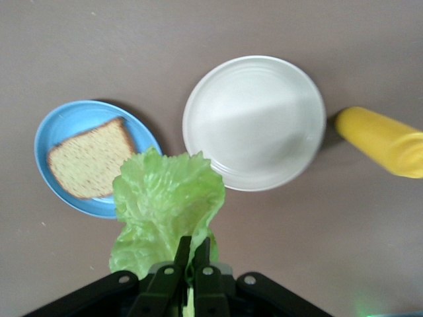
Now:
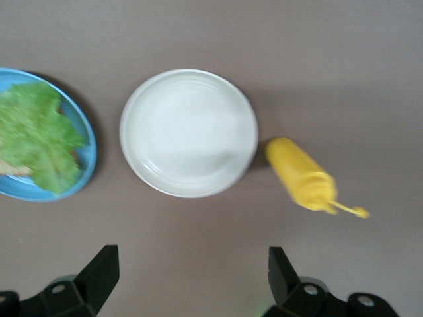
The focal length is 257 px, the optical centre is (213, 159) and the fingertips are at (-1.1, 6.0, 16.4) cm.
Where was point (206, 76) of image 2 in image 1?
[257, 60]
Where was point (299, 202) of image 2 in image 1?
[394, 172]
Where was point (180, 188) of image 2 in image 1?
[251, 182]
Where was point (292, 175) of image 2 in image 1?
[379, 143]
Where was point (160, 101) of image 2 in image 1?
[216, 98]
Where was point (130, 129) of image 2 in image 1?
[192, 133]
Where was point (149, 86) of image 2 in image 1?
[203, 86]
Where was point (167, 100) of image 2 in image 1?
[222, 95]
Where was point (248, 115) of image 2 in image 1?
[311, 91]
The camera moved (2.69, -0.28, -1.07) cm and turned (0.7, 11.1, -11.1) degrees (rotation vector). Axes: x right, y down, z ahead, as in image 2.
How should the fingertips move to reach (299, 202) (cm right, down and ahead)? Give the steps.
Match in image 1: (394, 172)
Lens distortion: small, but the point shifts too little to triangulate reliably
Depth by eye ≈ 30.0 cm
Right of the camera = (x − centre x) × depth / focal length = (299 − 213) × 30.0 / 257 = 10.0 cm
Down from the camera = (y − centre y) × depth / focal length = (202 − 159) × 30.0 / 257 = 5.0 cm
Offset = (right, down, depth) − fingertips = (10.0, 5.0, 30.0) − (-1.1, 6.0, 16.4) = (11.1, -1.0, 13.6) cm
Between the fingers? no
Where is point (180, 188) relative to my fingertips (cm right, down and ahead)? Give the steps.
Match in image 1: (251, 182)
Lens distortion: small
Corrected for the turn = (251, 182) rotated by (-0.7, -11.1, 11.1) degrees = (196, 187)
Disparity in x = 196 − 180 = 16 px
Pixels from centre = 196 − 213 = -17 px
Depth = (focal length × move right − pixels from centre × move ahead) / disparity = (257 × 2.69 − (-17) × (-1.07)) / 16 = (691.33 − 18.19) / 16 = 673.14 / 16 = 42.1 cm
Right of the camera = (x − centre x) × depth / focal length = (180 − 213) × 42.1 / 257 = -5.4 cm
Down from the camera = (y − centre y) × depth / focal length = (188 − 159) × 42.1 / 257 = 4.8 cm
Offset = (right, down, depth) − fingertips = (-5.4, 4.8, 42.1) − (-1.1, 6.0, 16.4) = (-4.3, -1.2, 25.7) cm
Between the fingers? no
